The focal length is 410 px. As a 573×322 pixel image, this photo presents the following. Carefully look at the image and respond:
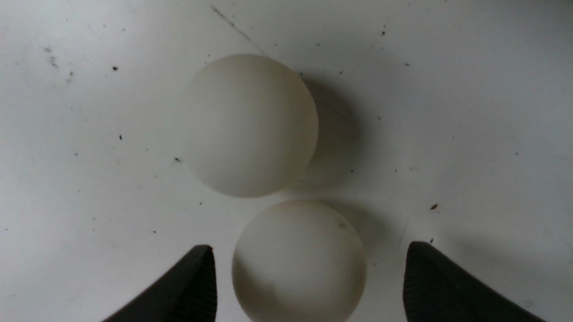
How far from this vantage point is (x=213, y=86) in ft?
0.334

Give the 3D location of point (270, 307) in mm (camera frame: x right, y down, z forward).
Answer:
(-6, 33, 97)

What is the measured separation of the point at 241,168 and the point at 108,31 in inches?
2.77

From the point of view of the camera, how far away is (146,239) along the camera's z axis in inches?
5.77

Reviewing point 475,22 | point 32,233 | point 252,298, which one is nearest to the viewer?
point 252,298

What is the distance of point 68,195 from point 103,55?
51 millimetres

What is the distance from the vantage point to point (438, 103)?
0.131 m

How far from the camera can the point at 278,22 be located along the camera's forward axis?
12.8cm

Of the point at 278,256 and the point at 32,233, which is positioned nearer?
the point at 278,256

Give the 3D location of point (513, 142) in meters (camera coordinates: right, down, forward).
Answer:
(0.071, -0.008, 0.132)

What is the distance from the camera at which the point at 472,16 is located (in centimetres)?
12.5

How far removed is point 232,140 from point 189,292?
3.8 centimetres

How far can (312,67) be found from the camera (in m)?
0.131

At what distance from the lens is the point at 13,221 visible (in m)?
0.148

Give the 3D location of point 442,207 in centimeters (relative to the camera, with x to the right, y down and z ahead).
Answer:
(5.0, 1.3, 13.8)

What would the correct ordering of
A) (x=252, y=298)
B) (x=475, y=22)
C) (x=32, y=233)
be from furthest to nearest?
(x=32, y=233) > (x=475, y=22) > (x=252, y=298)

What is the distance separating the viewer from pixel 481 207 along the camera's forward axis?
0.137 m

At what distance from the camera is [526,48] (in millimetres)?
126

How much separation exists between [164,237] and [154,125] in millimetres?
40

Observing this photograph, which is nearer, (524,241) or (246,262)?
(246,262)

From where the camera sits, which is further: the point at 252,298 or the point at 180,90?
the point at 180,90

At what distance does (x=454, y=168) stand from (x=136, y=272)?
0.118 meters

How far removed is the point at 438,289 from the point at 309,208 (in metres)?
0.042
